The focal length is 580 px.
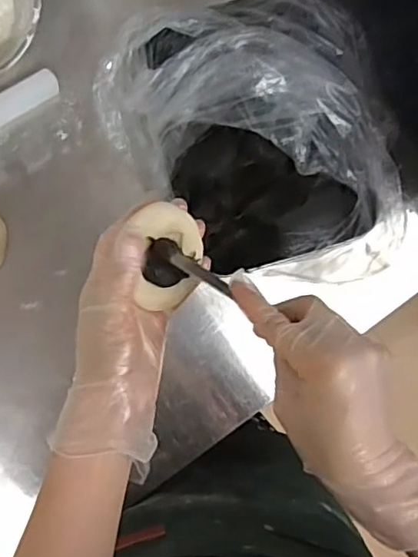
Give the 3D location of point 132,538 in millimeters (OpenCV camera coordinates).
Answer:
(-68, 228, 484)

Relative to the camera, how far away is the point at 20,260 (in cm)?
57.7

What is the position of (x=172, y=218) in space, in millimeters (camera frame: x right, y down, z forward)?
(-28, -41, 407)

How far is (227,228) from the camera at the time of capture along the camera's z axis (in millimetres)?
580

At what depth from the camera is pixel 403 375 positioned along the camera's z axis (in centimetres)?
147.8

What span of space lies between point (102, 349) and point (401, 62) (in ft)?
1.58

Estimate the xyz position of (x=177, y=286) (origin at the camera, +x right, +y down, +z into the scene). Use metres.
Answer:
(-0.026, 0.007, 0.419)

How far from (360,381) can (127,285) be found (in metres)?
0.15

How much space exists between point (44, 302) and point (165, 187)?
0.17m

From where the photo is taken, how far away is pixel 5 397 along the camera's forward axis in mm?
573

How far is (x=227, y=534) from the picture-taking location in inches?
19.36

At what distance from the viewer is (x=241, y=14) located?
541 millimetres

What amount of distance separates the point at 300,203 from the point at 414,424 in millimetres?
1094

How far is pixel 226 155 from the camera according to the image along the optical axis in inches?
20.95

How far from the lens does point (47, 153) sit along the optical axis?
576mm

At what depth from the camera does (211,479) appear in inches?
24.40

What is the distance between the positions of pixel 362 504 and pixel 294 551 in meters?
0.17
